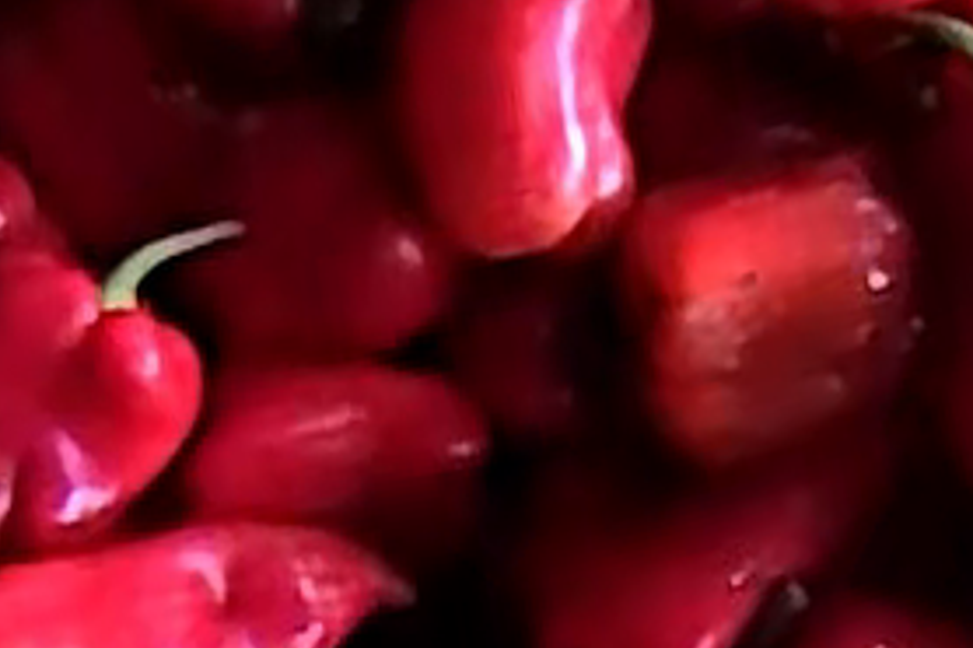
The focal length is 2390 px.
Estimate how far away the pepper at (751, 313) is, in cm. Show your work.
Opposite edges: (768, 171), (768, 455)
Physical span ≈ 9.1 cm
Span in the image = 455 - 171 = 284 px
Distance from the camera = focal length × physical span / span in the image = 2390 × 9.1 / 284 = 76.6 cm
